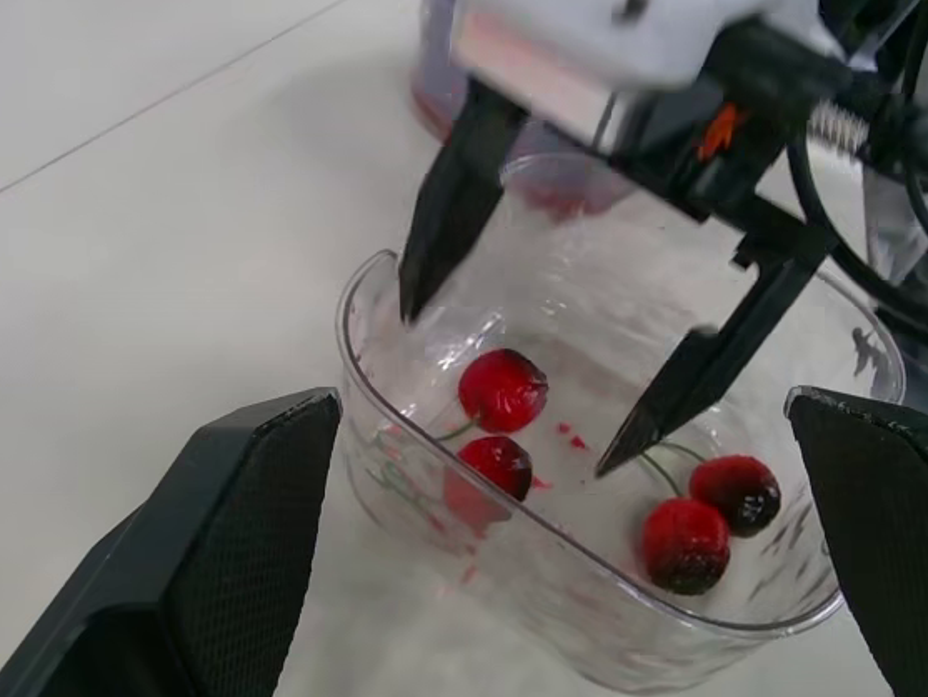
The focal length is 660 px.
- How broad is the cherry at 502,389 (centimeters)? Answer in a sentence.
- The physical width of the cherry at 502,389 comes out to 3.2 cm.
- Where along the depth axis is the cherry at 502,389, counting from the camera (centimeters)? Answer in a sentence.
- In this image, the depth of the cherry at 502,389 is roughly 24.3 cm.
